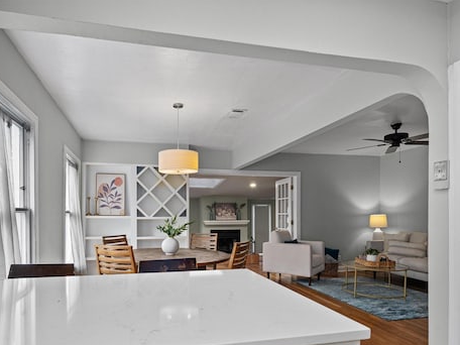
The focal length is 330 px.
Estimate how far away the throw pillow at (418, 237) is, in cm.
589.1
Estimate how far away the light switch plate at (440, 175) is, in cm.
195.4
